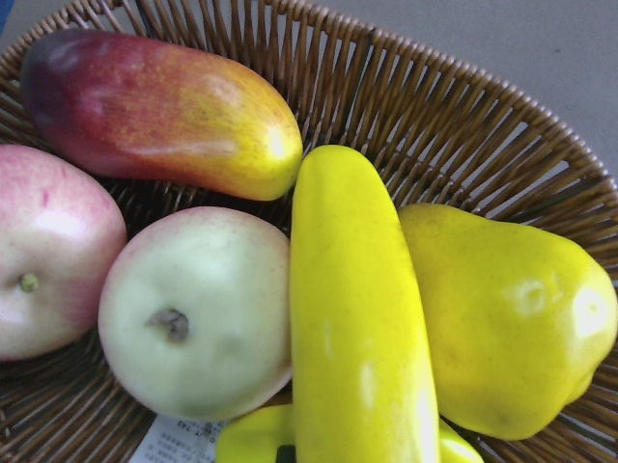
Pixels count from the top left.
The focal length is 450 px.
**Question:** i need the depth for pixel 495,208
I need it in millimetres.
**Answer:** It's roughly 203 millimetres from the lens.

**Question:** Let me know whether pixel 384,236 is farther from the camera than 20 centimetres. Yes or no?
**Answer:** No

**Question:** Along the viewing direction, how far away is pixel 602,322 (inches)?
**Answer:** Roughly 5.5 inches.

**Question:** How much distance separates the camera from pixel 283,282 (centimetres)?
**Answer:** I'd estimate 15.1 centimetres.

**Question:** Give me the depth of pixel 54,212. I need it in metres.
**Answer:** That's 0.158 metres.

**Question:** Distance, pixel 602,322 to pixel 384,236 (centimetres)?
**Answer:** About 7.3 centimetres.

